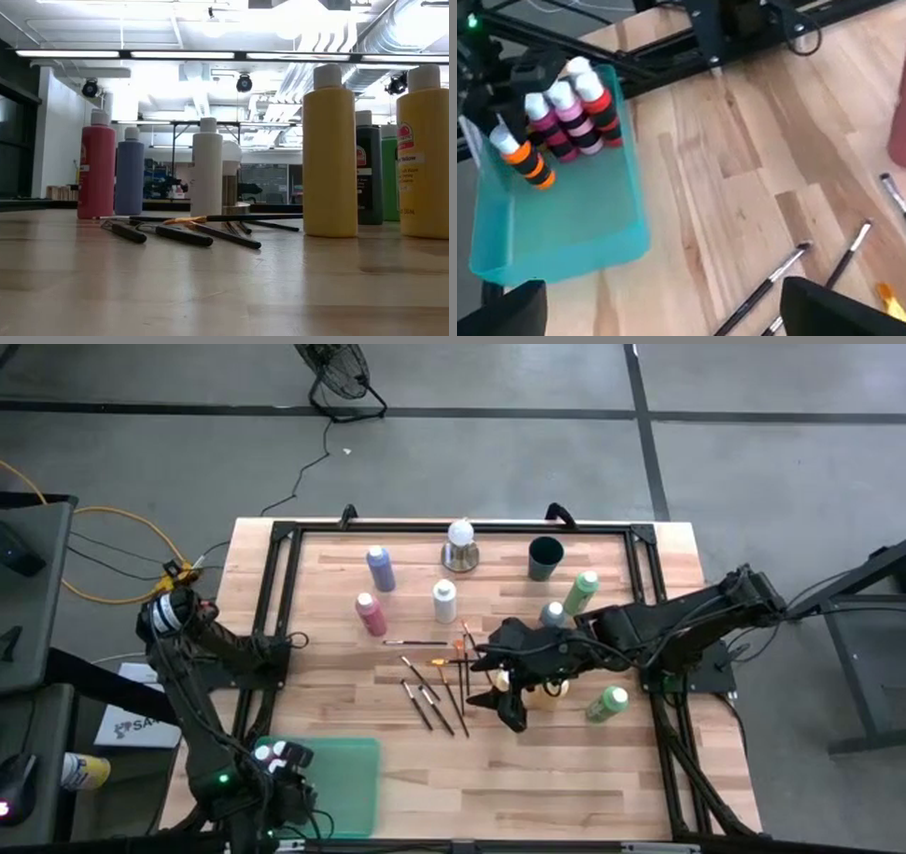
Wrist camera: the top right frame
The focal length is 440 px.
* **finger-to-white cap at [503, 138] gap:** 39.5 centimeters
